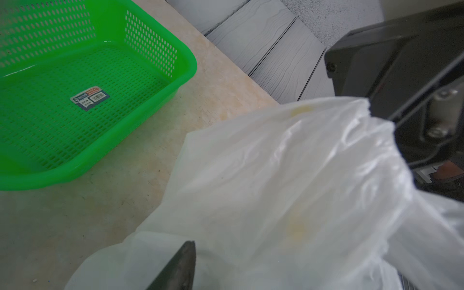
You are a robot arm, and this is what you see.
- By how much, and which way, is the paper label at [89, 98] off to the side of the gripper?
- Around 0.293m to the left.
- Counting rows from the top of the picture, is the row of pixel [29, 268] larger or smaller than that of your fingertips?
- The row number is larger for pixel [29, 268].
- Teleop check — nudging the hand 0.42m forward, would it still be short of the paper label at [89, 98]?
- no
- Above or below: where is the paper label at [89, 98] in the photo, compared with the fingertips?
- In the photo, the paper label at [89, 98] is above the fingertips.
